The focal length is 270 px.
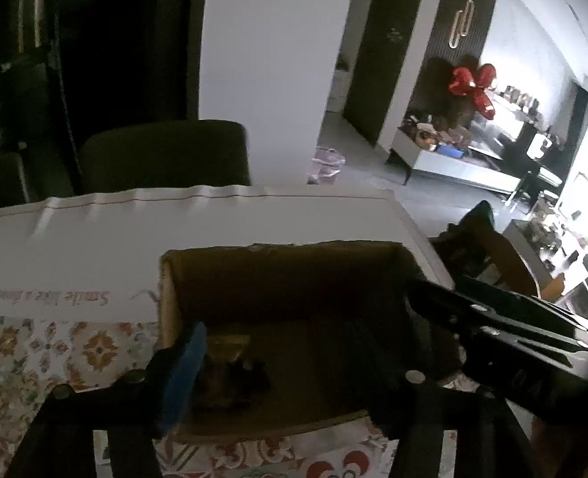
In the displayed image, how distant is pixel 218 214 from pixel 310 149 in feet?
3.405

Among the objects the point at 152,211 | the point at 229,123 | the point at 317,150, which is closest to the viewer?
the point at 152,211

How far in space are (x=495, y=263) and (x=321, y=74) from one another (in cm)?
104.5

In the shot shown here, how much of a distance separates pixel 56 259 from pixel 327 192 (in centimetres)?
54.3

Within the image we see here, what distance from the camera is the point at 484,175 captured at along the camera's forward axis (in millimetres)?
2336

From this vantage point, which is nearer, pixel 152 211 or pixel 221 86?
pixel 152 211

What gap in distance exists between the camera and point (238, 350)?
10.74 inches

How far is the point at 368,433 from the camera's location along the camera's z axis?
0.835ft

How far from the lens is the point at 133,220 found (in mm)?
418

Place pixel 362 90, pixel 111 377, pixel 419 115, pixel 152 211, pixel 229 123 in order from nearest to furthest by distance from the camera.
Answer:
1. pixel 111 377
2. pixel 152 211
3. pixel 229 123
4. pixel 419 115
5. pixel 362 90

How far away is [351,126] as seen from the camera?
9.887 ft

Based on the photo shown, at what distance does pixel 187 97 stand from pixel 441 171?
2106 mm

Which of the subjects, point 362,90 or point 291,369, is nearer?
point 291,369

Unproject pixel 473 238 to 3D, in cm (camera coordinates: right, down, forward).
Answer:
(44.8, -0.9, 57.2)

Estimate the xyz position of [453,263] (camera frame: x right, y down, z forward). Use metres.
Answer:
(0.424, 0.060, 0.634)

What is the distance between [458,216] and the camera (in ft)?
6.805

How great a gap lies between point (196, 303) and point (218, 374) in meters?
0.082

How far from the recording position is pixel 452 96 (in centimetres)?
198.8

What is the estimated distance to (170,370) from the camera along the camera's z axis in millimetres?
72

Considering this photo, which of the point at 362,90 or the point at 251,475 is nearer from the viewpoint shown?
the point at 251,475

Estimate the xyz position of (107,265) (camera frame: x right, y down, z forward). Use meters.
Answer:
(-0.284, 0.037, 0.345)

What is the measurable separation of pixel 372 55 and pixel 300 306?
10.308ft

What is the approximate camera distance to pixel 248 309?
0.282 metres
